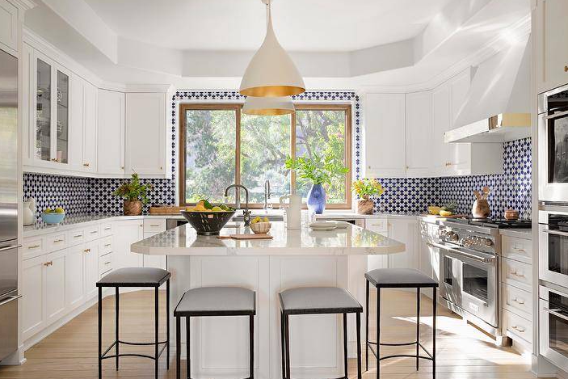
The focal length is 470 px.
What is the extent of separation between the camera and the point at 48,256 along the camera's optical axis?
3764 millimetres

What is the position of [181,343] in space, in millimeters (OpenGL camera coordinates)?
(-722, -1080, -3296)

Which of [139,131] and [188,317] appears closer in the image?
[188,317]

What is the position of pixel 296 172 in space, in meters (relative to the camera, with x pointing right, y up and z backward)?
(0.16, 0.23, -6.36)

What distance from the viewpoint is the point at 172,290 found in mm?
3279

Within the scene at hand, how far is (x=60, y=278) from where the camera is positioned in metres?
4.01

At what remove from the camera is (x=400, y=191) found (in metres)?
6.29

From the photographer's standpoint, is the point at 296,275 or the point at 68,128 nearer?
the point at 296,275

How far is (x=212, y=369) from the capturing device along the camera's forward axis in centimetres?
265

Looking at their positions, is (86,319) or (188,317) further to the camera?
(86,319)

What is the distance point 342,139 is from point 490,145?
7.17 feet

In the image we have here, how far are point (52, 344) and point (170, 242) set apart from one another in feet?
6.32

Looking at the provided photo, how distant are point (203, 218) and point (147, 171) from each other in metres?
3.37

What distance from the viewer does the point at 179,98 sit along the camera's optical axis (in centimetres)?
624

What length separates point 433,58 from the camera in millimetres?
4791

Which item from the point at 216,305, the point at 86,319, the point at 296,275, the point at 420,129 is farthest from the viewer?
the point at 420,129

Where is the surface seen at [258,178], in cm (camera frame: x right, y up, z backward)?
(-35, 15, -638)

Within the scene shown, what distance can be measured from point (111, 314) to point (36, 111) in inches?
78.7

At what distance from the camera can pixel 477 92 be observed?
4.28 m

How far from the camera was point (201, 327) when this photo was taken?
8.73ft

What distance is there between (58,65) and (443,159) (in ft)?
13.6

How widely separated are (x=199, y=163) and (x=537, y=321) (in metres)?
4.51

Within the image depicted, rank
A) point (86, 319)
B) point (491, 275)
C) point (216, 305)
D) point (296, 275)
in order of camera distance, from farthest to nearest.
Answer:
point (86, 319)
point (491, 275)
point (296, 275)
point (216, 305)
